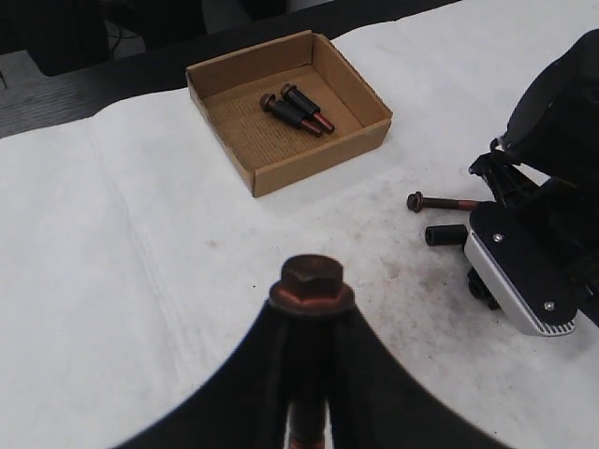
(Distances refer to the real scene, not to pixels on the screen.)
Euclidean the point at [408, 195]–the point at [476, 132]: 13.4 centimeters.
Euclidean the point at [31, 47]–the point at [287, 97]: 69.6 centimeters.
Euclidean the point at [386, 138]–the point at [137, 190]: 25.8 centimeters.
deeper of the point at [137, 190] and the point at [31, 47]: The point at [31, 47].
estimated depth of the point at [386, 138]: 49.4 centimeters.
